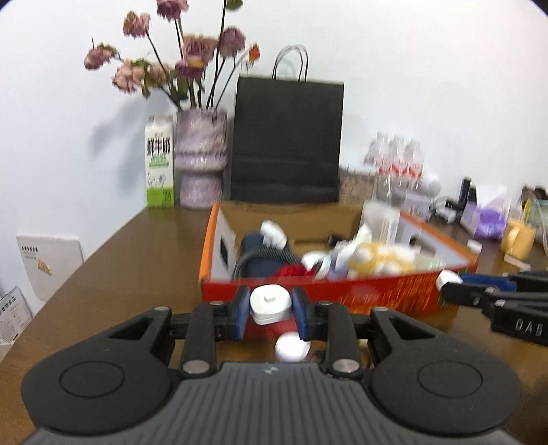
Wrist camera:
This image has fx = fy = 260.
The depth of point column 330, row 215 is 45 cm.
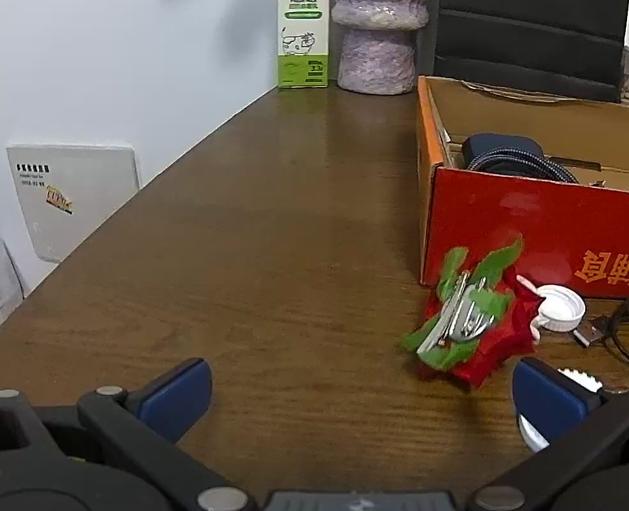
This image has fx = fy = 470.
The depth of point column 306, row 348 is 23 cm.
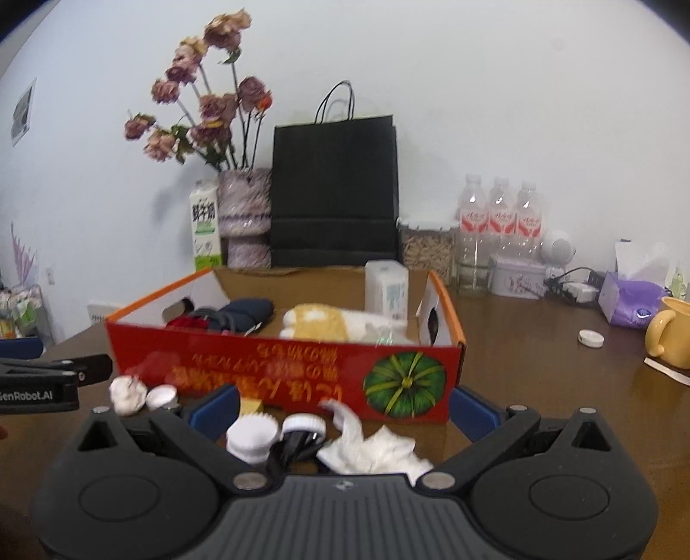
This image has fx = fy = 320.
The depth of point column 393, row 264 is 40 cm.
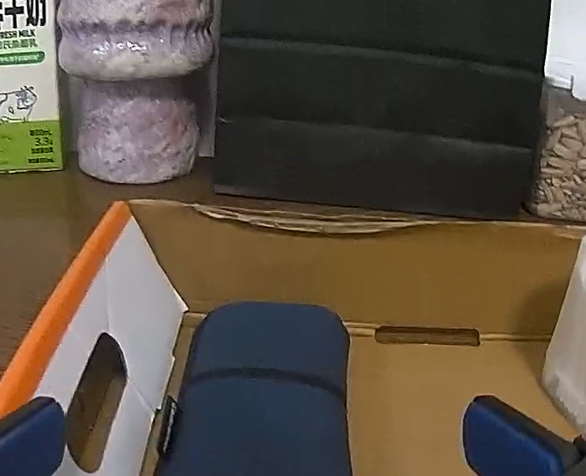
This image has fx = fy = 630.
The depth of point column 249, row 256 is 32 cm.
